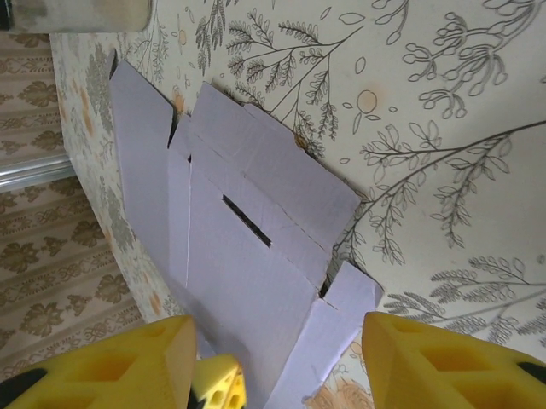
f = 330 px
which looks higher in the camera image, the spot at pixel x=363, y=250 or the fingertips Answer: the spot at pixel x=363, y=250
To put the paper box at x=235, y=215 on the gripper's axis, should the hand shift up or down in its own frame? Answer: down
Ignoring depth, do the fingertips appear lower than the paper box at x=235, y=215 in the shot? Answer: yes
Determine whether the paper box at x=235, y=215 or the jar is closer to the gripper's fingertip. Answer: the paper box
